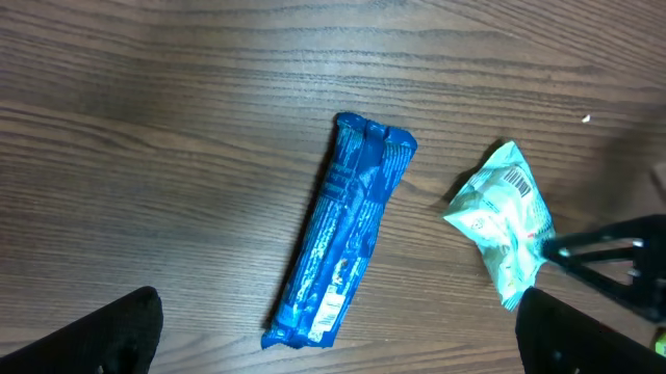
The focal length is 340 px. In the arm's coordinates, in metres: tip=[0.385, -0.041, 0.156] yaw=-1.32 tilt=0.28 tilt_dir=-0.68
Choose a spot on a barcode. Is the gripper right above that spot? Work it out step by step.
Barcode: pixel (514, 178)
Going straight down, the gripper lands at: (282, 171)
Error right in the image ≈ 0.183 m
Error up in the image ≈ -0.010 m
Image right, in the arm's axes = (cos(yaw), sin(yaw)) = (cos(-1.32), sin(-1.32)) = (0.248, -0.969)
Image up, in the arm's axes = (-sin(yaw), cos(yaw)) = (0.969, 0.248)
Move = error right · image right + error up · image up = 0.183 · (0.248, -0.969) + (-0.010) · (0.969, 0.248) = (0.036, -0.180) m
New position = tip + move = (0.385, -0.041) + (0.036, -0.180) = (0.421, -0.221) m
Length of the move = √(0.036² + (-0.180)²) = 0.184 m
Lined up (within 0.02 m)? 0.184 ≥ 0.02, so no
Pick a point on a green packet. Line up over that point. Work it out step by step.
Green packet: pixel (497, 212)
Going straight down, the gripper lands at: (282, 171)
Error right in the image ≈ 0.166 m
Error up in the image ≈ -0.034 m
Image right, in the arm's axes = (cos(yaw), sin(yaw)) = (cos(-1.32), sin(-1.32)) = (0.248, -0.969)
Image up, in the arm's axes = (-sin(yaw), cos(yaw)) = (0.969, 0.248)
Move = error right · image right + error up · image up = 0.166 · (0.248, -0.969) + (-0.034) · (0.969, 0.248) = (0.008, -0.169) m
New position = tip + move = (0.385, -0.041) + (0.008, -0.169) = (0.393, -0.210) m
Length of the move = √(0.008² + (-0.169)²) = 0.169 m
Lined up before moving (within 0.02 m)? 0.169 ≥ 0.02, so no
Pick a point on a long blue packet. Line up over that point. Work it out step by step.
Long blue packet: pixel (376, 147)
Going straight down, the gripper lands at: (282, 171)
Error right in the image ≈ 0.064 m
Error up in the image ≈ 0.020 m
Image right, in the arm's axes = (cos(yaw), sin(yaw)) = (cos(-1.32), sin(-1.32)) = (0.248, -0.969)
Image up, in the arm's axes = (-sin(yaw), cos(yaw)) = (0.969, 0.248)
Move = error right · image right + error up · image up = 0.064 · (0.248, -0.969) + 0.020 · (0.969, 0.248) = (0.035, -0.057) m
New position = tip + move = (0.385, -0.041) + (0.035, -0.057) = (0.420, -0.098) m
Length of the move = √(0.035² + (-0.057)²) = 0.067 m
Lined up before moving (within 0.02 m)? 0.067 ≥ 0.02, so no
